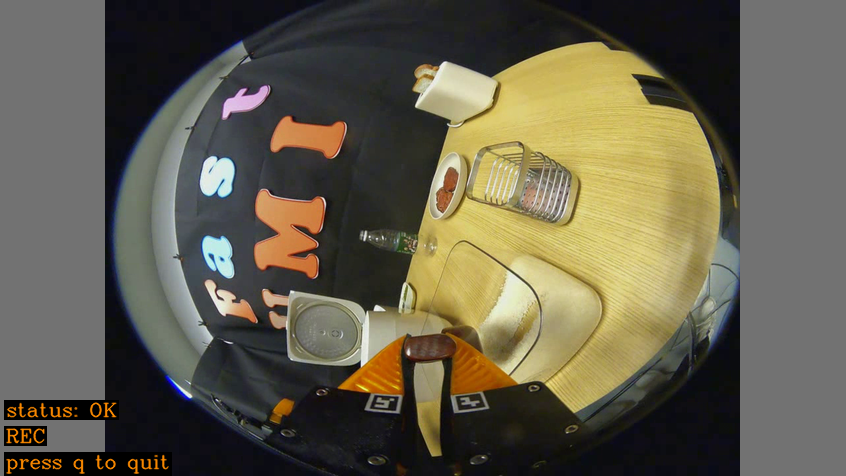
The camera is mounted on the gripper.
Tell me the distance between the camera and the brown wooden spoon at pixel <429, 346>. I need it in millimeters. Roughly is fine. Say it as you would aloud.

One hundred two millimetres

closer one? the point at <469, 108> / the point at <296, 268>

The point at <469, 108>

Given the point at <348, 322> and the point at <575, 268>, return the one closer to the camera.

The point at <575, 268>

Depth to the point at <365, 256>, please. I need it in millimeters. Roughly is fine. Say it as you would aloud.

Eight hundred fifty-nine millimetres

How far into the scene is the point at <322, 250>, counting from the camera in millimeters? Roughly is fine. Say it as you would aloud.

Eight hundred millimetres

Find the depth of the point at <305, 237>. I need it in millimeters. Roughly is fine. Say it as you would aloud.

Seven hundred fifty-eight millimetres

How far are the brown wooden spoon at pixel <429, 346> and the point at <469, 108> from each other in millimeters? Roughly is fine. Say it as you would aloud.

Five hundred fifty-three millimetres

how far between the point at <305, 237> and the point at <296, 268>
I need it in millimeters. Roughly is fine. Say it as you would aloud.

One hundred sixty-five millimetres

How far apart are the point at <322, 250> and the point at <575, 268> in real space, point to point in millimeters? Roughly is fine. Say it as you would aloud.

Eight hundred forty-three millimetres

